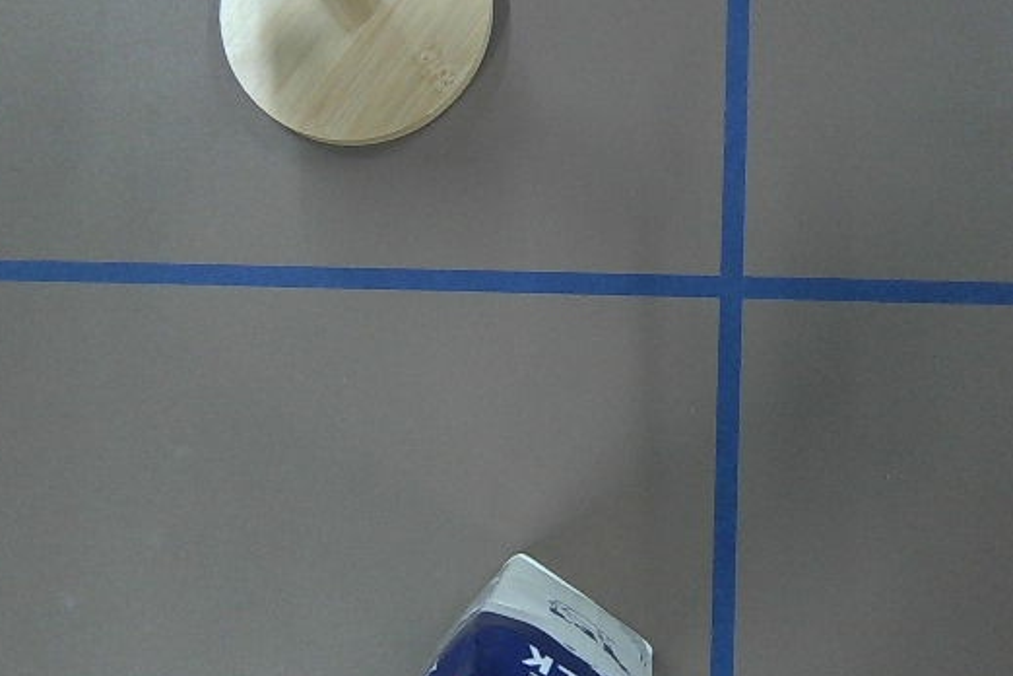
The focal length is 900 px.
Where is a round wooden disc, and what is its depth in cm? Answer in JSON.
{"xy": [367, 84], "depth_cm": 40.9}
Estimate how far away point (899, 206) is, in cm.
39.9
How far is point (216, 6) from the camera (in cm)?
43.0
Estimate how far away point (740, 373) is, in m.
0.401
